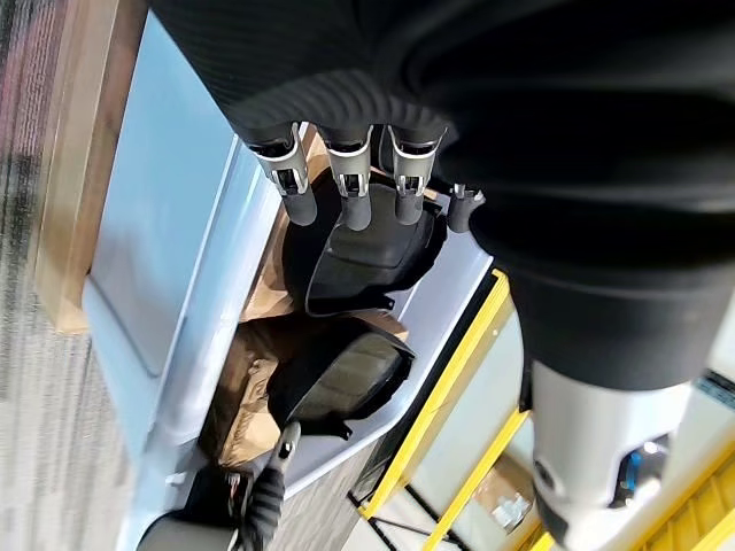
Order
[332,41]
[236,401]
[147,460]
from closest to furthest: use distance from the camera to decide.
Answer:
[332,41], [147,460], [236,401]

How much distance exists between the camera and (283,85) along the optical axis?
0.250 ft

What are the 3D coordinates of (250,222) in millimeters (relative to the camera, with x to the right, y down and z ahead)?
(-69, -41, 202)

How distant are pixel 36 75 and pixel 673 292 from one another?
699mm

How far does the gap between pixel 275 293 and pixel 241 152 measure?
19.0cm

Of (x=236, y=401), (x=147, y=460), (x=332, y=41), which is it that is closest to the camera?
(x=332, y=41)

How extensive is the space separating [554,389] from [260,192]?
0.178 metres

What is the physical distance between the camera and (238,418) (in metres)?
0.371

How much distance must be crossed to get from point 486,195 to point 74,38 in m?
0.569

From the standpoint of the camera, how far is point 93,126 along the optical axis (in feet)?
1.265

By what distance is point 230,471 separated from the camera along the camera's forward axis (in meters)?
0.232

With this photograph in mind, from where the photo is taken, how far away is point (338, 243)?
388 millimetres

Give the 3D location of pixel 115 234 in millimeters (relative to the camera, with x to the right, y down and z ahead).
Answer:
(-285, -66, 397)

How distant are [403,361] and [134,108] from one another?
0.449 metres

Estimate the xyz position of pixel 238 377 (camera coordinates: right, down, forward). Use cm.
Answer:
(-14.0, 8.4, 36.9)

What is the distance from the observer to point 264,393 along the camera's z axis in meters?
0.378

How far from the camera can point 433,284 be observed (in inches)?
22.64

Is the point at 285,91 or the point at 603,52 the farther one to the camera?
the point at 285,91

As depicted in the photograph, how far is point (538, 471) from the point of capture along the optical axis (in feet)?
0.251

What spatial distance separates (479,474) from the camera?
4.376 feet

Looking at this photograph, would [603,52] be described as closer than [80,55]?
Yes
